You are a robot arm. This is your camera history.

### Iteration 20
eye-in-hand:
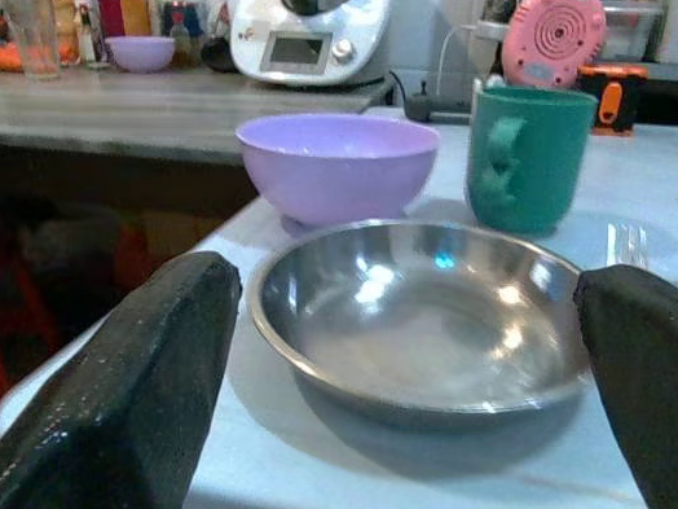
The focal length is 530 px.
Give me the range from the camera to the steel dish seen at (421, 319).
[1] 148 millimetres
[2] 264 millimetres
2
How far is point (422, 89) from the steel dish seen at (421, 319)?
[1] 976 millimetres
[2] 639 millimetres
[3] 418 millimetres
1
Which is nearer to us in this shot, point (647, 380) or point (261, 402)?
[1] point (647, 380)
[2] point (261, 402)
1
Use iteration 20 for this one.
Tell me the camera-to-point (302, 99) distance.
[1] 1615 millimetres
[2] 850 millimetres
2
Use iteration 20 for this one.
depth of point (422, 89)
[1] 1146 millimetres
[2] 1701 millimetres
1

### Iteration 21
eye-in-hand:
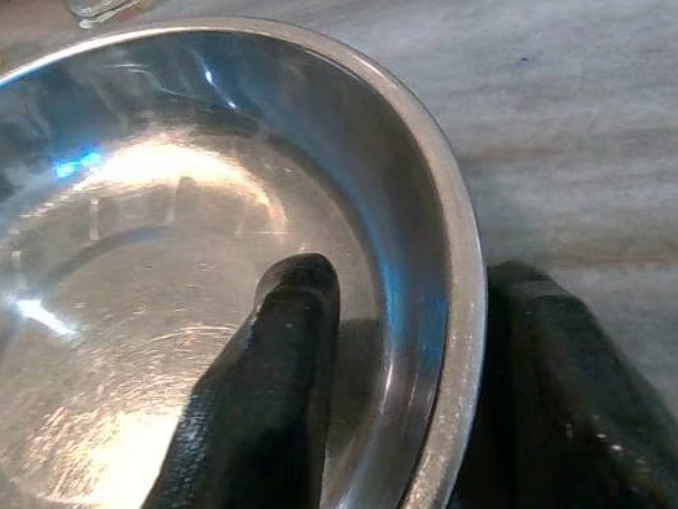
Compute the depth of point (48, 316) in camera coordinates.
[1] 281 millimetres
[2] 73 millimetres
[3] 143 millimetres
3
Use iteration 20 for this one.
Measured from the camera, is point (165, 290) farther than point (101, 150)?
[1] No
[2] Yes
1
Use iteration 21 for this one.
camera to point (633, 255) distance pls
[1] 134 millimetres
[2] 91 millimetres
2
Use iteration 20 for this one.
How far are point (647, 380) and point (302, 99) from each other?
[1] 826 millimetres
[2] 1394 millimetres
1
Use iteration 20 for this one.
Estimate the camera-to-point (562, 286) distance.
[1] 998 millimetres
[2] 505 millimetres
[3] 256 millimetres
3
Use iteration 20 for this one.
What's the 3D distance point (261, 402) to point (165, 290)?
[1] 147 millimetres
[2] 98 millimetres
1
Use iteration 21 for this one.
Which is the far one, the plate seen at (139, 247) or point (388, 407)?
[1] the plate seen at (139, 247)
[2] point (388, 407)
1
